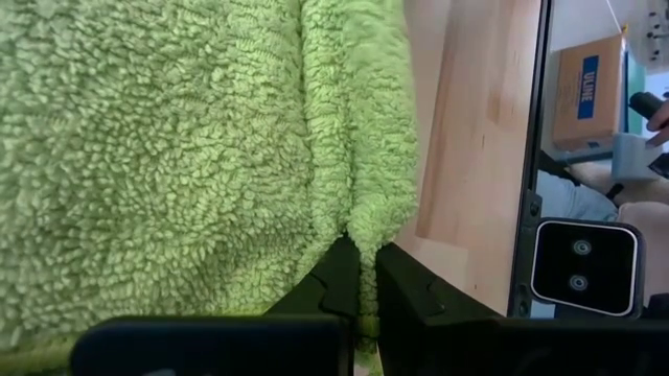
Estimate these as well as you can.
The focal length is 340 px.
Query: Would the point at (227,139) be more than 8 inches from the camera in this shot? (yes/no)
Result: no
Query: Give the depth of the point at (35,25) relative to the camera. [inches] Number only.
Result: 2.7
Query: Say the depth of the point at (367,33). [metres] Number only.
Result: 0.105
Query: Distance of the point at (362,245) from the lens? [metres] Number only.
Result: 0.094
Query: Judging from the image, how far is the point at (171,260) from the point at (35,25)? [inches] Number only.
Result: 2.3
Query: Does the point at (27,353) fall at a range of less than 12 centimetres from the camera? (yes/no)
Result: yes
